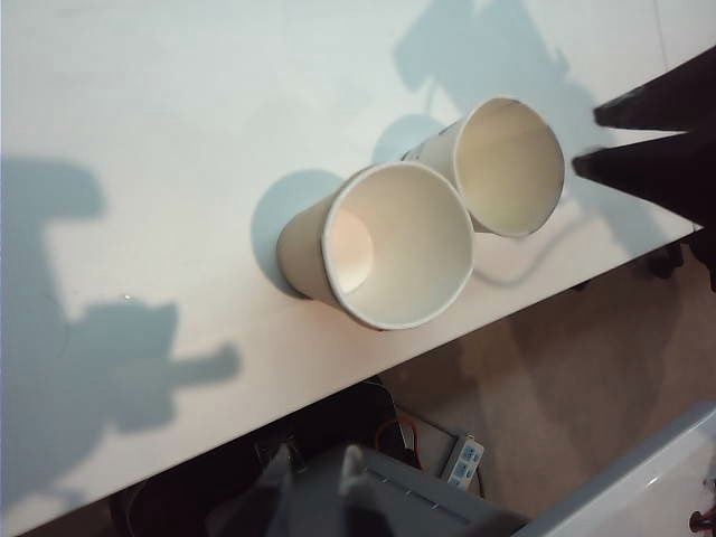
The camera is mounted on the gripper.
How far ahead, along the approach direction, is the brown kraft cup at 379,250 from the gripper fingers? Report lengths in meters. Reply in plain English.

0.206 meters forward.

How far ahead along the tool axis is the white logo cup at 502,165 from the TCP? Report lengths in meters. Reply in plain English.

Roughly 0.235 meters.

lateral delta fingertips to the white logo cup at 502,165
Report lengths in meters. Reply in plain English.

Roughly 0.088 meters to the right.

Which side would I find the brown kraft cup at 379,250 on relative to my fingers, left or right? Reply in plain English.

Right.

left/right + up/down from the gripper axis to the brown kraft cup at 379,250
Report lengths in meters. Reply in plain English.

Go 0.015 meters to the right and 0.057 meters down.

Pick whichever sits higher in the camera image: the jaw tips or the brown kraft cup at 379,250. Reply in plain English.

The brown kraft cup at 379,250 is higher in the camera image.

